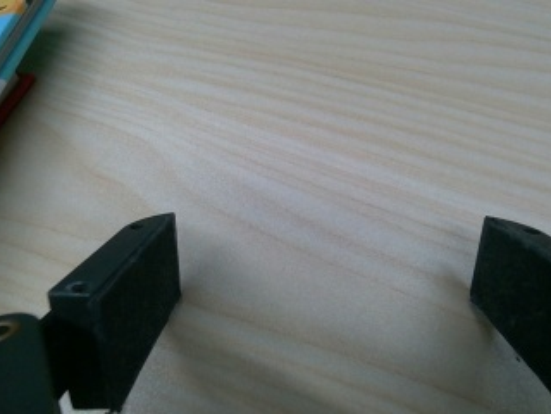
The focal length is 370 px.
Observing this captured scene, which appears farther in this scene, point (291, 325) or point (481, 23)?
point (481, 23)

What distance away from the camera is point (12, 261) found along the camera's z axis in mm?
106

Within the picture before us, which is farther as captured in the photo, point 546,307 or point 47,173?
point 47,173

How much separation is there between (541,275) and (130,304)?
75 millimetres

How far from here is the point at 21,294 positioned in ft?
0.331

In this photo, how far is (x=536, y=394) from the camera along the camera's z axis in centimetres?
8.5

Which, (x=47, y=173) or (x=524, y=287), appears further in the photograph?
(x=47, y=173)

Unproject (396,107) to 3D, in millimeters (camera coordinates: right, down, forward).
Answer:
(43, -35, 130)

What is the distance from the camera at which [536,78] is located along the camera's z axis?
135mm

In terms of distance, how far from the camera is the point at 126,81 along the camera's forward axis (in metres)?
0.139

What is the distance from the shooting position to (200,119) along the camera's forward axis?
12.9cm

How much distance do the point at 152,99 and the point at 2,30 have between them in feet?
0.147

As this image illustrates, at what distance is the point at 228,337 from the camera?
0.094 meters

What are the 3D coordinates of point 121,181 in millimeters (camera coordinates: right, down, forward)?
(-48, -8, 118)

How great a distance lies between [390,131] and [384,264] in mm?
48

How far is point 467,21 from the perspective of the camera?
15.2 centimetres

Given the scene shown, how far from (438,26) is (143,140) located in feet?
0.409
